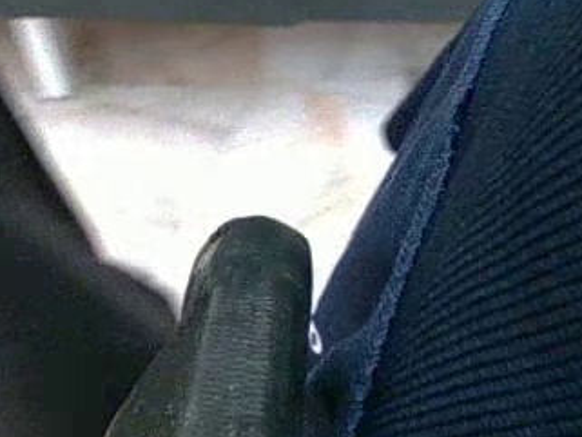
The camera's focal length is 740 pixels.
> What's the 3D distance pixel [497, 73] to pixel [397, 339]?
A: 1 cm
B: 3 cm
B: 3 cm
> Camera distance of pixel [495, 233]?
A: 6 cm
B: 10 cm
A: 6 cm
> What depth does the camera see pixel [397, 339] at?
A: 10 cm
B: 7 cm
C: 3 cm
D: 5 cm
B: 7 cm
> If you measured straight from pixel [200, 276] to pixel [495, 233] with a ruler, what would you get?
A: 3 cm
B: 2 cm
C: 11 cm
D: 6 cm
A: 3 cm
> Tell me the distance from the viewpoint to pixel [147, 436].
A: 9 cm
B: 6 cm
B: 6 cm
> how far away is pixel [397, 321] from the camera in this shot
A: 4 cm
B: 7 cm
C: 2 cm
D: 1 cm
B: 7 cm
